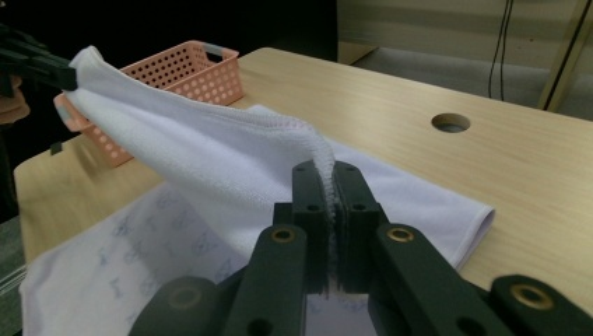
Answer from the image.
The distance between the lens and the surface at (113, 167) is 48.4 cm.
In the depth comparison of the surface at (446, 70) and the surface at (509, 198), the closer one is the surface at (509, 198).
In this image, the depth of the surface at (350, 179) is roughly 9.5 cm.
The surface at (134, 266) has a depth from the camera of 32.7 cm.
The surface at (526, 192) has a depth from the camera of 30.7 cm.
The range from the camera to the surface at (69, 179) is 48.4 cm.
